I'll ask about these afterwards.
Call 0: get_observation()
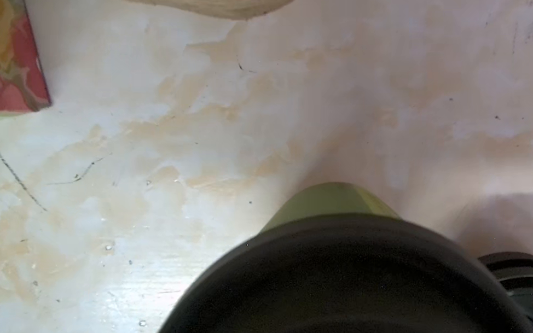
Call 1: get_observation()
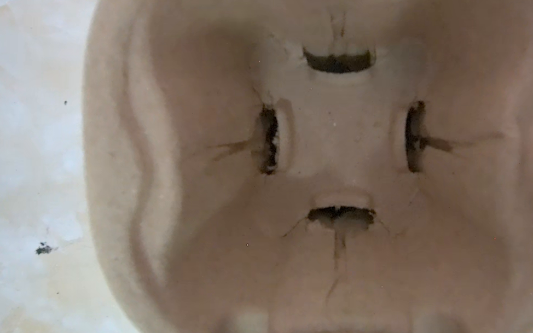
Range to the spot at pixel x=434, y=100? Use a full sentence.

The spot at pixel x=434, y=100 lies at roughly 10.2 cm from the camera.

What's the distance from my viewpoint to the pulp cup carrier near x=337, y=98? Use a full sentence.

Measured from the camera, the pulp cup carrier near x=337, y=98 is 11.5 cm away.

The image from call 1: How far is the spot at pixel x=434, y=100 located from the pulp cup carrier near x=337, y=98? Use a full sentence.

The real-world distance between the spot at pixel x=434, y=100 and the pulp cup carrier near x=337, y=98 is approximately 3.0 cm.

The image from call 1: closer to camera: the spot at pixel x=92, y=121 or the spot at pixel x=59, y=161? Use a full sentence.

Out of the spot at pixel x=92, y=121 and the spot at pixel x=59, y=161, closest to the camera is the spot at pixel x=92, y=121.

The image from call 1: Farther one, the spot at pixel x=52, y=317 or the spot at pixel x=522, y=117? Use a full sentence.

Between the spot at pixel x=52, y=317 and the spot at pixel x=522, y=117, the one lying at greater depth is the spot at pixel x=52, y=317.

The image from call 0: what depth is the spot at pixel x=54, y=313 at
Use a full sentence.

Seen from the camera, the spot at pixel x=54, y=313 lies at a depth of 21.0 cm.

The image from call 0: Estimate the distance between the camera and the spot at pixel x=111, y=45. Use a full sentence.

The estimated depth of the spot at pixel x=111, y=45 from the camera is 18.5 cm.

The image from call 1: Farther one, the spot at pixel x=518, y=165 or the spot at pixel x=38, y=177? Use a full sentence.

Of the spot at pixel x=518, y=165 and the spot at pixel x=38, y=177, the more distant from the viewpoint is the spot at pixel x=38, y=177.

